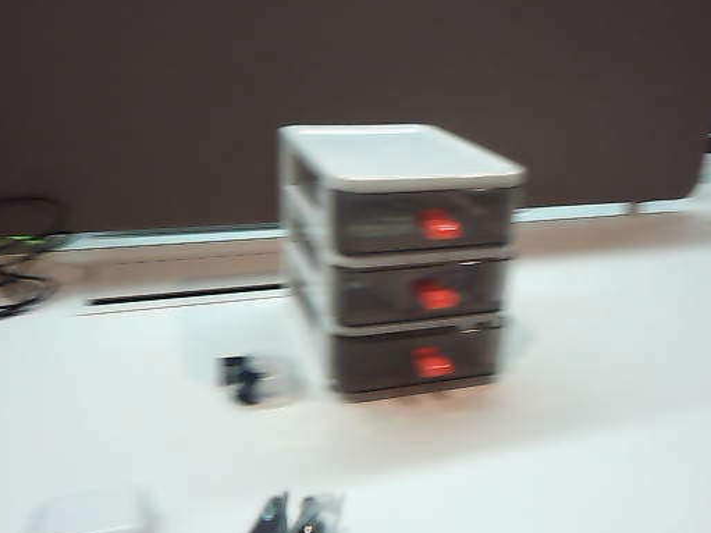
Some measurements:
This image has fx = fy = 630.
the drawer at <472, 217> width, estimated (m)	0.038
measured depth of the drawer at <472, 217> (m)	0.409
